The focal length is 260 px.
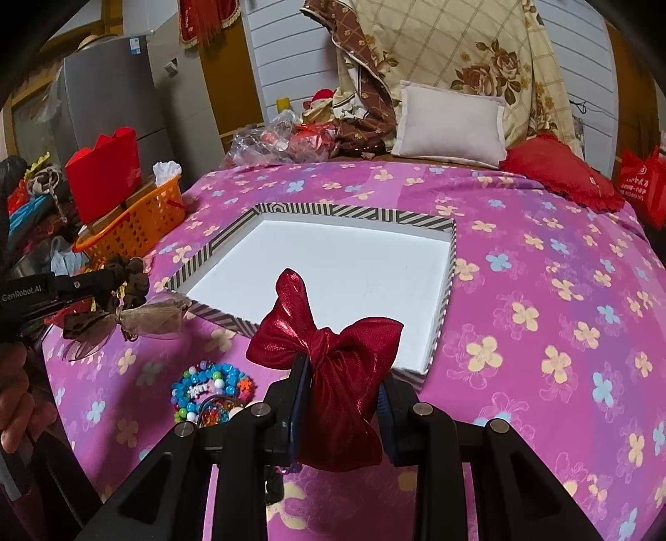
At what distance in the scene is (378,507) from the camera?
0.128 metres

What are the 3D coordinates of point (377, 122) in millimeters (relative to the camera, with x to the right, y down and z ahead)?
(149, -615, 751)

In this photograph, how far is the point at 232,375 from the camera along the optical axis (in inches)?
8.23

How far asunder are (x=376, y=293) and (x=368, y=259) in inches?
2.35

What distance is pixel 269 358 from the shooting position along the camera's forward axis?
5.27 inches

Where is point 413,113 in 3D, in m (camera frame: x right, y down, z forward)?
(0.284, -0.663, 0.732)

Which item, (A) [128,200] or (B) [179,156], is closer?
(A) [128,200]

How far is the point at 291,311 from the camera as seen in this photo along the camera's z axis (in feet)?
0.429

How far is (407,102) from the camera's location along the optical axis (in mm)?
745

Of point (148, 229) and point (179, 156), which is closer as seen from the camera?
point (148, 229)

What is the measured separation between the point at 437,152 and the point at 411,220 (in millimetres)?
589

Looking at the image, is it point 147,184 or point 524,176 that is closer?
point 147,184

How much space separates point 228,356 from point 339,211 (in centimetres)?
25.0

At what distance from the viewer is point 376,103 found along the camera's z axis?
0.737 m

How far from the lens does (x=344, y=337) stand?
4.28 inches

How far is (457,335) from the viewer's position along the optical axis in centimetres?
21.9

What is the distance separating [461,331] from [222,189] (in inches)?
27.81

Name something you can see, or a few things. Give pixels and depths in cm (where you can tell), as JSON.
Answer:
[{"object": "red satin bow", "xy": [333, 353], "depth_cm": 10.9}, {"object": "red cushion", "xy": [558, 175]}]
